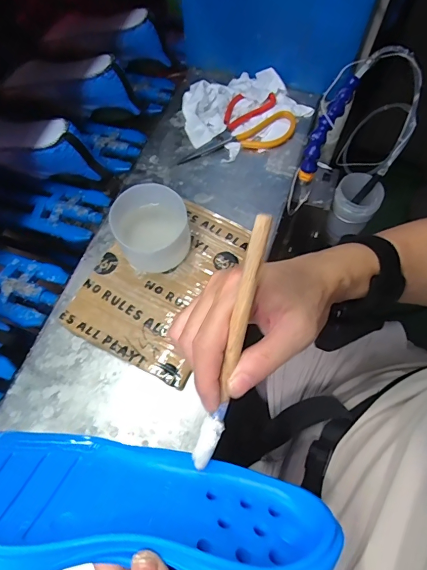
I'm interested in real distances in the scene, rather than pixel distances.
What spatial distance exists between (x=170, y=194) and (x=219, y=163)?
167mm

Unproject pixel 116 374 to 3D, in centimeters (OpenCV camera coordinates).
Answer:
(-11.5, 10.5, 45.6)

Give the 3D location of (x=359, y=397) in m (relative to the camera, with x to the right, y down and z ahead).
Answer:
(0.154, 0.118, 0.409)

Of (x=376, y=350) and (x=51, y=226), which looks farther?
(x=51, y=226)

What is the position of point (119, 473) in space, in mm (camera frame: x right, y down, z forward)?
(-70, 139, 288)

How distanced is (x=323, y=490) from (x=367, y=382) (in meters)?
0.142

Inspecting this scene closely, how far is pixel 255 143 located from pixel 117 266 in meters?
0.301

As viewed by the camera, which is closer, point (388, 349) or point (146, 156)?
point (388, 349)

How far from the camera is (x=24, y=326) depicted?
0.518 meters

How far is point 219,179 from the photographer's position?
1.920ft

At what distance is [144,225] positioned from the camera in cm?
47.3

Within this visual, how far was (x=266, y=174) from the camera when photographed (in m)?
0.596

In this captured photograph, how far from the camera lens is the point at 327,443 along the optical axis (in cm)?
37.0

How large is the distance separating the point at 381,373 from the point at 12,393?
17.00 inches

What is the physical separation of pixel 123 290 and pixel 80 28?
53.1 cm

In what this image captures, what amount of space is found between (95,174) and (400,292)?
1.545ft

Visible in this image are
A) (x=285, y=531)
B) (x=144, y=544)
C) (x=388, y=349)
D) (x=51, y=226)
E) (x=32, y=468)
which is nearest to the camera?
(x=144, y=544)

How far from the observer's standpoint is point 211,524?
0.256 metres

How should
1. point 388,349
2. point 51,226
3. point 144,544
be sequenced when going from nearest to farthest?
1. point 144,544
2. point 388,349
3. point 51,226

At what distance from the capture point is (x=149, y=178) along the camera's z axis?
0.587 m

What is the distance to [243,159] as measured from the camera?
60.7cm

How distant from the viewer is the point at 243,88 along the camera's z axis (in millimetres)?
653

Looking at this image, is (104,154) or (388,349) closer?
(388,349)
